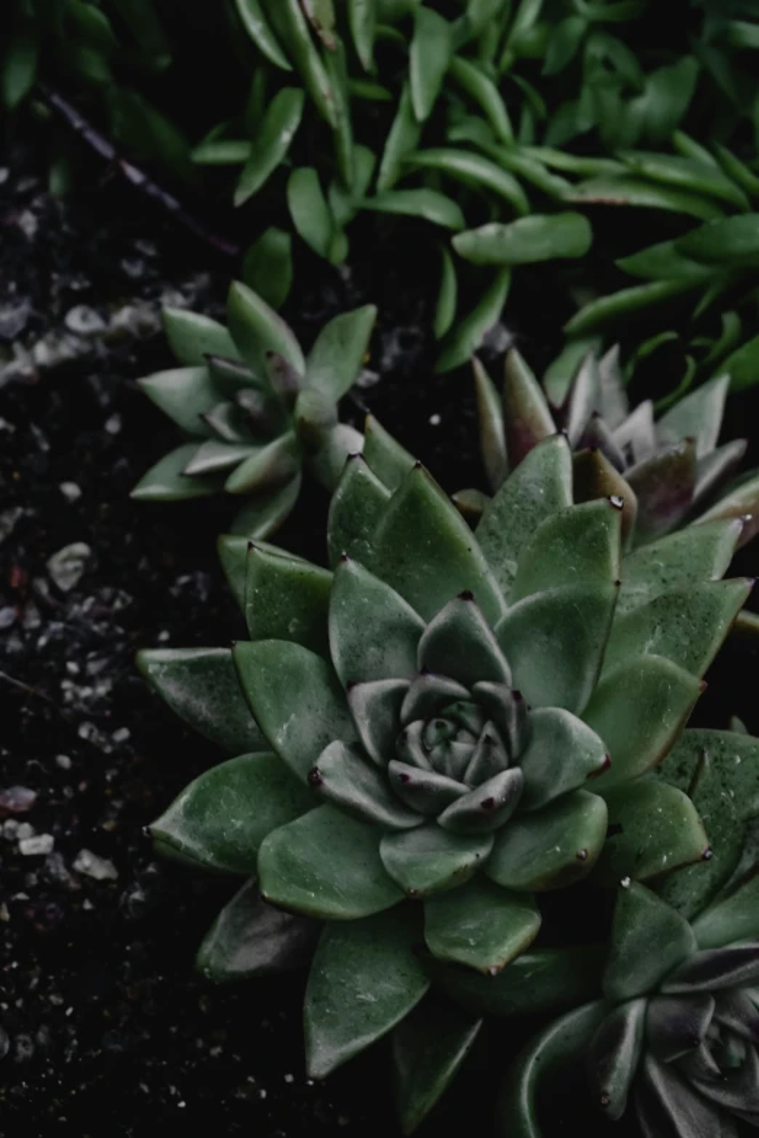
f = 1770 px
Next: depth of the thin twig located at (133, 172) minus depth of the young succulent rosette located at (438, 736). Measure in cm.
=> about 14.6 cm
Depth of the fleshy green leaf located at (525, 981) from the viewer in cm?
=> about 38.0 cm
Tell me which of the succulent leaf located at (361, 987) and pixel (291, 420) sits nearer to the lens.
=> the succulent leaf located at (361, 987)
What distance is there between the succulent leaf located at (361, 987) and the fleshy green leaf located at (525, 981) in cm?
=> about 3.6 cm
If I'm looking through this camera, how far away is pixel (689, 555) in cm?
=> about 40.3 cm
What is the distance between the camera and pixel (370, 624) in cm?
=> about 38.8 cm
